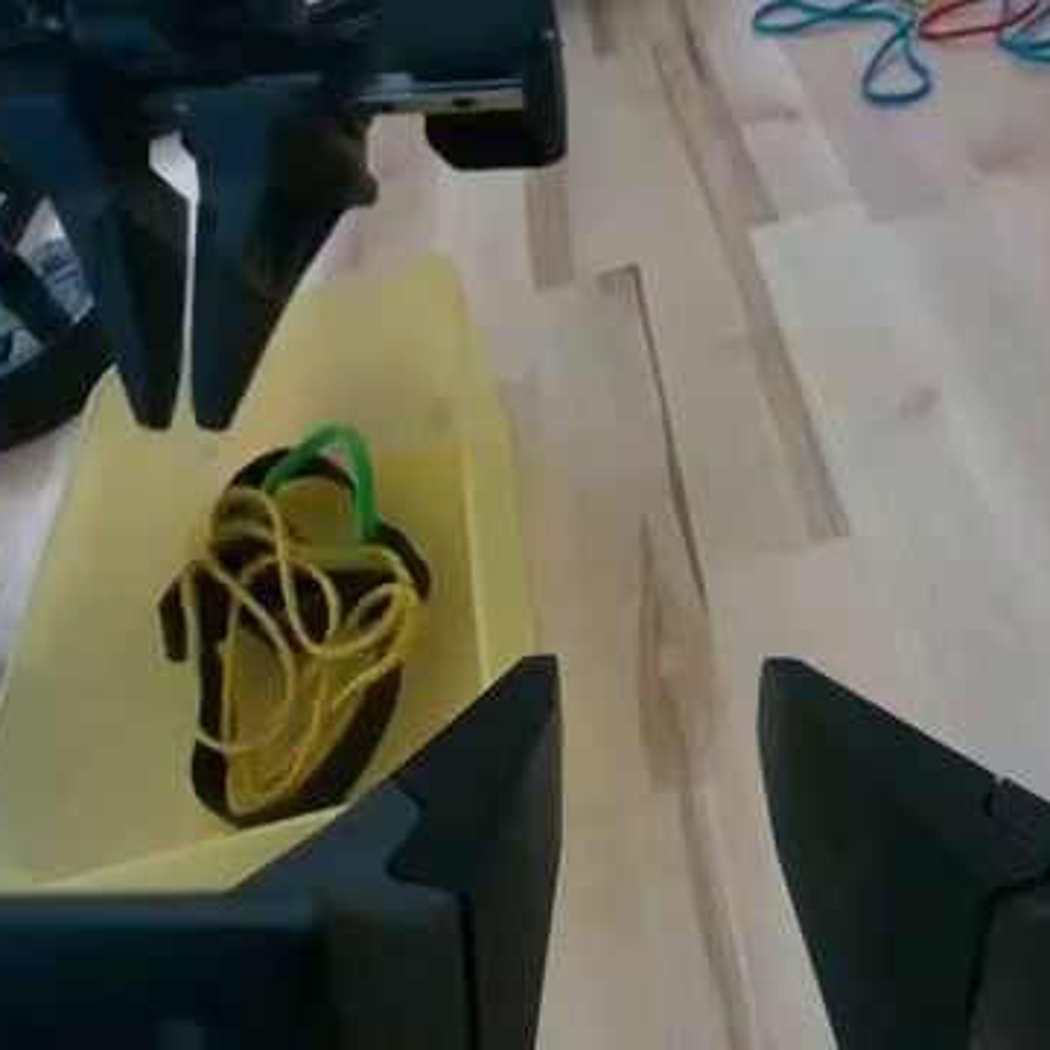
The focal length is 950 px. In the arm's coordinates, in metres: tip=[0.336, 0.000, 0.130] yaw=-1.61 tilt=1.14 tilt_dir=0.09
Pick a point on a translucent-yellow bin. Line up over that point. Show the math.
Translucent-yellow bin: at (86, 815)
Where the gripper would land: (794, 1031)
Gap right in the image ≈ -0.162 m
Gap up in the image ≈ 0.051 m
Image right, in the arm's axes = (cos(yaw), sin(yaw)) = (cos(-1.61), sin(-1.61)) = (-0.039, -0.999)
Image up, in the arm's axes = (-sin(yaw), cos(yaw)) = (0.999, -0.039)
Move = gap right × image right + gap up × image up = -0.162 × (-0.039, -0.999) + 0.051 × (0.999, -0.039) = (0.057, 0.160) m
Goal = tip + move = (0.336, 0.000) + (0.057, 0.160) = (0.393, 0.160) m
Length of the move = √(0.057² + 0.160²) = 0.170 m
Lined up before moving (within 0.02 m)? 0.170 ≥ 0.02, so no
